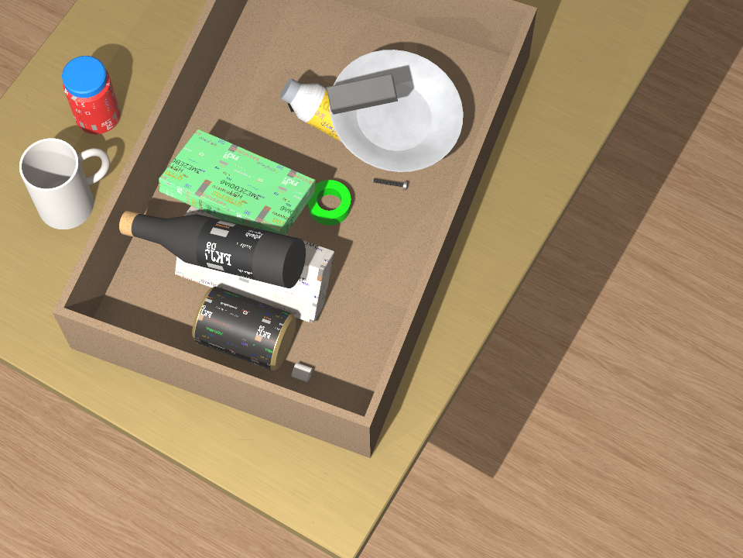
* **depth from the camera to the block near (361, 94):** 6.4 ft.
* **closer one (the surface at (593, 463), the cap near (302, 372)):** The cap near (302, 372).
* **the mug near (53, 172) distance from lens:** 6.6 ft.
